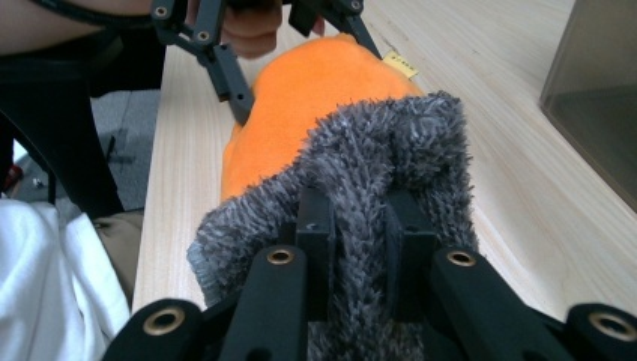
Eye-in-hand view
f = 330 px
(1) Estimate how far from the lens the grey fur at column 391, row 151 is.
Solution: roughly 8.3 cm
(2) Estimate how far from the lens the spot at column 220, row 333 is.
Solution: roughly 6.6 cm
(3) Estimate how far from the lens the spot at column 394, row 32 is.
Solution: roughly 40.3 cm
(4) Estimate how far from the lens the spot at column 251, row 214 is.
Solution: roughly 8.4 cm
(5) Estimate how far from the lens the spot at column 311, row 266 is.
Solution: roughly 7.1 cm
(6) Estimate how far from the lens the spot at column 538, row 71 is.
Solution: roughly 32.5 cm
